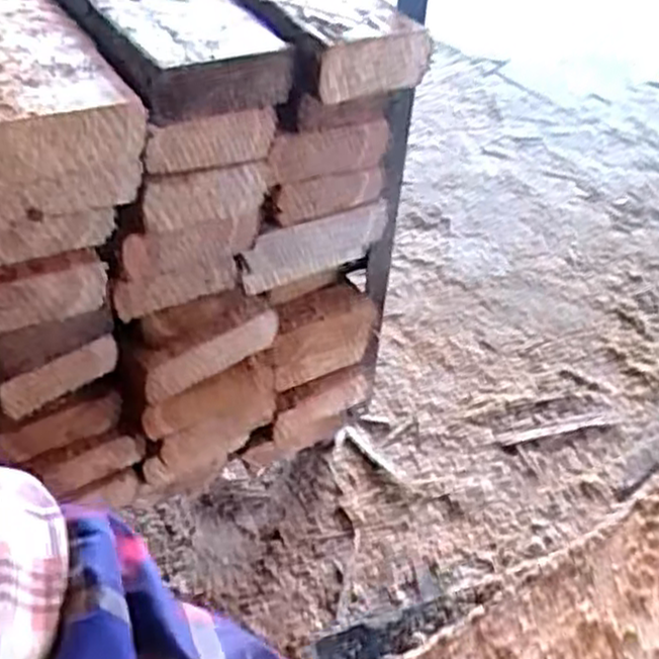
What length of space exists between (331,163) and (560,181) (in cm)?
175.3

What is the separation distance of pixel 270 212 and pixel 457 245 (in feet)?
4.365

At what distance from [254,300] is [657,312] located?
140.4cm

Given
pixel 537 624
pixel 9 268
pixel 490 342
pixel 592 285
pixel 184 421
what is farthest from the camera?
pixel 592 285

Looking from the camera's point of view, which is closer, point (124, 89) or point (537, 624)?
point (537, 624)

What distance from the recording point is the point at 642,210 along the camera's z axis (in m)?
2.563

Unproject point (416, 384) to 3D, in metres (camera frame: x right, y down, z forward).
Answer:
(0.207, 0.130, 1.903)

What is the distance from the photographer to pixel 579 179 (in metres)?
2.661

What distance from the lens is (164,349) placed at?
1.122 meters

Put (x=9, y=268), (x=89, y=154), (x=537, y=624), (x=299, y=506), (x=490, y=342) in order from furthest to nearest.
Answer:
(x=490, y=342)
(x=299, y=506)
(x=9, y=268)
(x=89, y=154)
(x=537, y=624)

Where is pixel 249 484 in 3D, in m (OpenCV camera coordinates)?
(-0.167, 0.320, 1.652)

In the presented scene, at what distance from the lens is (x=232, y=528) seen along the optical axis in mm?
1581

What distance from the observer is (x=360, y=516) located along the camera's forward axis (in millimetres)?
1622

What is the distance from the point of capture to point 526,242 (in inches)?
92.94

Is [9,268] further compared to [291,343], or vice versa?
[291,343]

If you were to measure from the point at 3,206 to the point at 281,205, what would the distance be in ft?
1.227

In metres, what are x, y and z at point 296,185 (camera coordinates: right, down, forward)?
(-0.046, -0.201, 1.094)

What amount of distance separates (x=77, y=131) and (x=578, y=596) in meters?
0.616

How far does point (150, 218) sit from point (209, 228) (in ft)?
0.265

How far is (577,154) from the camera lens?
2795 mm

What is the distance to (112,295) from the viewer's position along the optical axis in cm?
100.7

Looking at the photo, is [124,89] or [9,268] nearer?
[124,89]

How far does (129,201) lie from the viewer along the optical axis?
929mm
